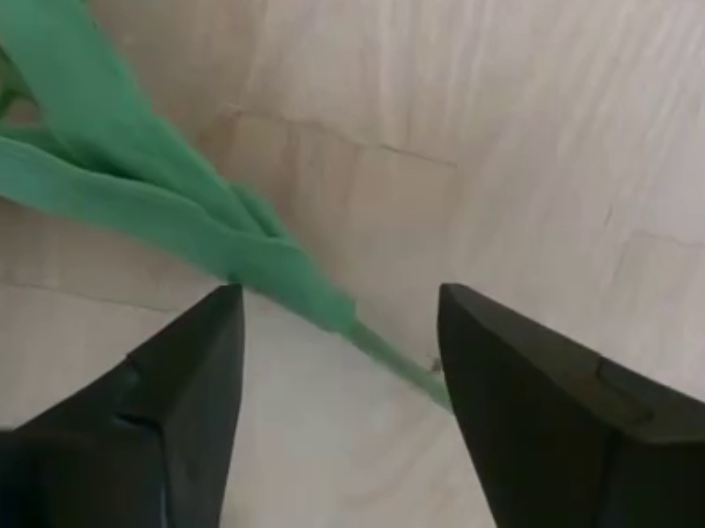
Q: How far must I translate sideways so my jaws align with the green stem @ (400, 366)?
A: 1.6 cm to the right.
Q: To aim the TCP right at the green stem @ (400, 366), is that up or down in the image?
A. up B. down
A: B
